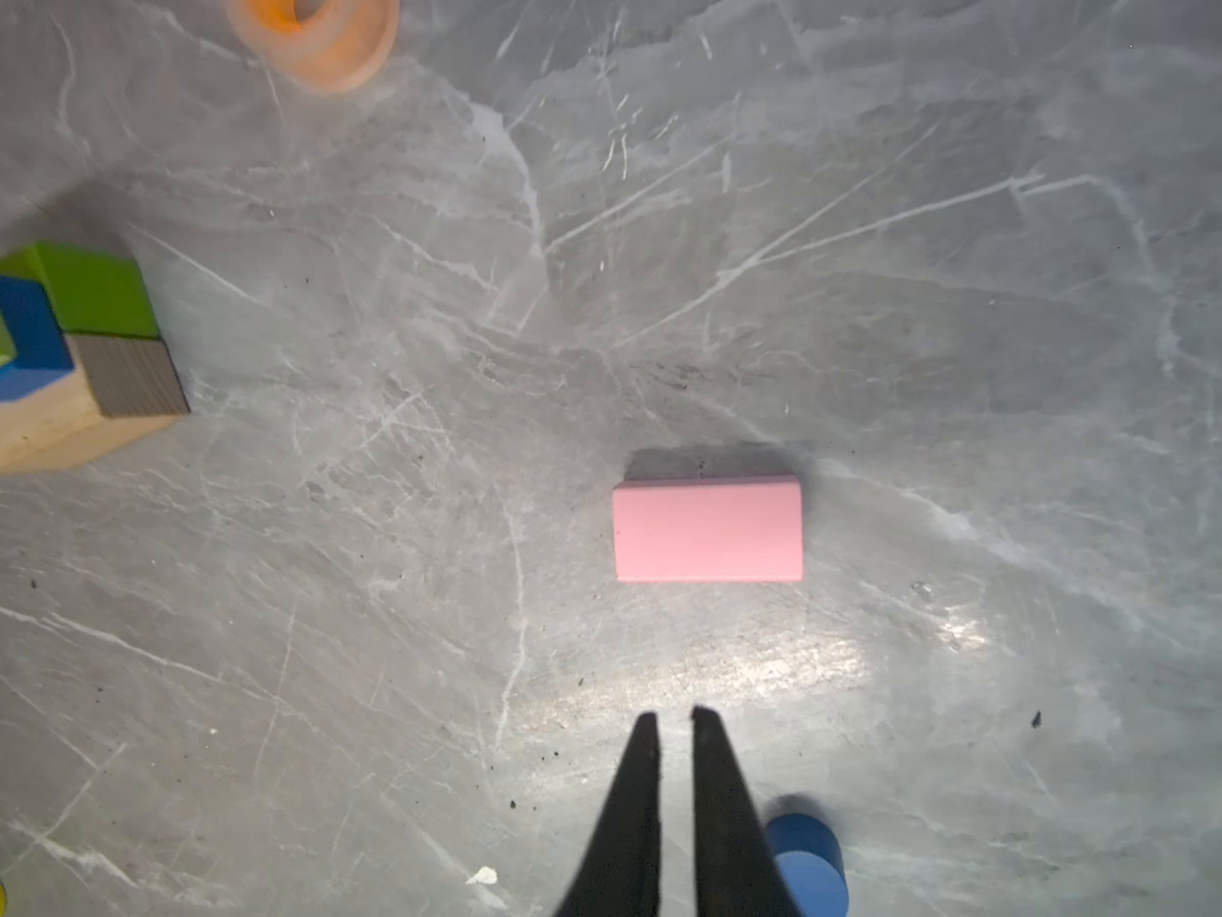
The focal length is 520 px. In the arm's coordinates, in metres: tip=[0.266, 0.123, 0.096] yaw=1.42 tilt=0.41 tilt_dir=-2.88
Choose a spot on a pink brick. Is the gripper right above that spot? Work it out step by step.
Pink brick: pixel (706, 529)
Spot straight below the gripper: (714, 576)
Error right in the picture ≈ -0.002 m
Error up in the picture ≈ 0.019 m
Picture right, in the arm's axes = (cos(yaw), sin(yaw)) = (cos(1.42), sin(1.42)) = (0.150, 0.989)
Picture up, in the arm's axes = (-sin(yaw), cos(yaw)) = (-0.989, 0.150)
Move = error right × picture right + error up × picture up = -0.002 × (0.150, 0.989) + 0.019 × (-0.989, 0.150) = (-0.019, 0.001) m
Goal = tip + move = (0.266, 0.123) + (-0.019, 0.001) = (0.247, 0.124) m
Distance to move = √((-0.019)² + 0.001²) = 0.019 m
Lined up (within 0.02 m)? 0.019 < 0.02, so yes
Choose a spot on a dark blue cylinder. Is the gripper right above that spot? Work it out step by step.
Dark blue cylinder: pixel (805, 866)
Spot straight below the gripper: (714, 576)
Error right in the picture ≈ 0.031 m
Error up in the picture ≈ -0.084 m
Picture right, in the arm's axes = (cos(yaw), sin(yaw)) = (cos(1.42), sin(1.42)) = (0.150, 0.989)
Picture up, in the arm's axes = (-sin(yaw), cos(yaw)) = (-0.989, 0.150)
Move = error right × picture right + error up × picture up = 0.031 × (0.150, 0.989) + (-0.084) × (-0.989, 0.150) = (0.088, 0.018) m
Goal = tip + move = (0.266, 0.123) + (0.088, 0.018) = (0.354, 0.141) m
Distance to move = √(0.088² + 0.018²) = 0.090 m
Lined up (within 0.02 m)? 0.090 ≥ 0.02, so no
